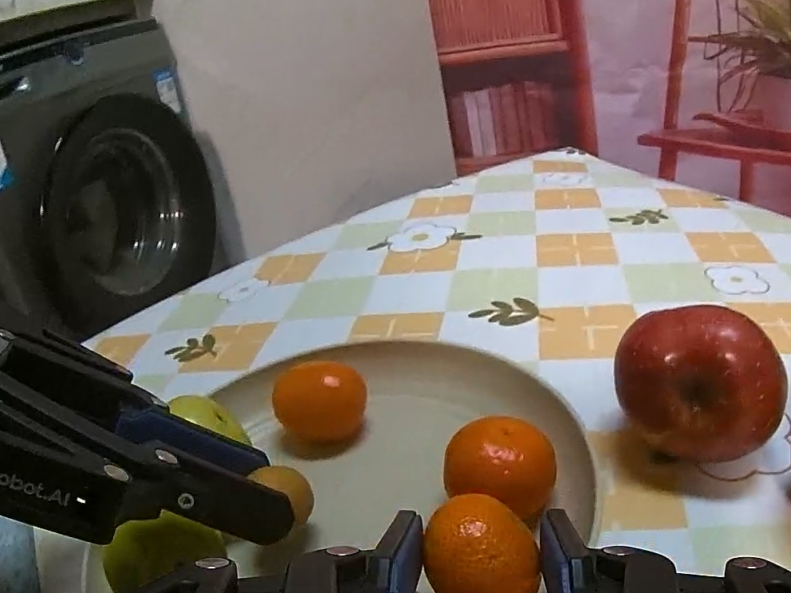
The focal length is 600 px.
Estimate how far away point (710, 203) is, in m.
0.462
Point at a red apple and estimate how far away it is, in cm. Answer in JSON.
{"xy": [701, 379], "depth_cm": 20.0}
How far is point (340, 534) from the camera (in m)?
0.216
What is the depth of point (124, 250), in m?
1.072
